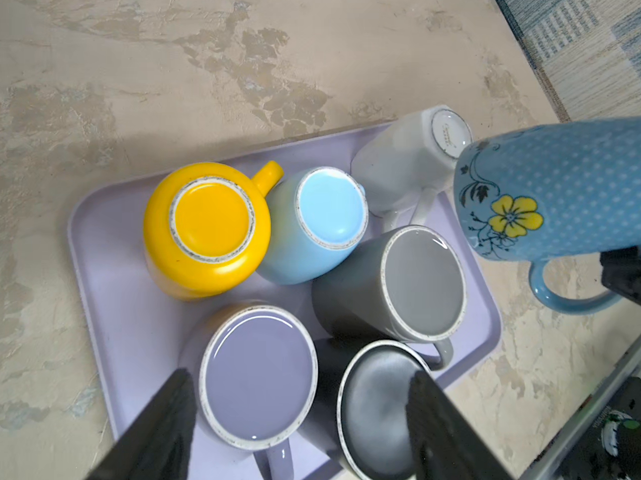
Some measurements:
Judged by distance to the camera, the yellow mug located at x=208, y=215 versus the white mug located at x=402, y=166 is closer.
from the camera's view, the blue mug located at x=315, y=202 is, relative to the yellow mug located at x=208, y=215, on the right.
In the photo, the white mug located at x=402, y=166 appears, relative to the lilac mug located at x=248, y=357, more to the right.
In image terms, the vertical direction the lilac mug located at x=248, y=357 must move to reach the blue mug located at x=315, y=202 is up.
the white mug located at x=402, y=166 is the destination; in depth from the camera, the lilac mug located at x=248, y=357 goes farther
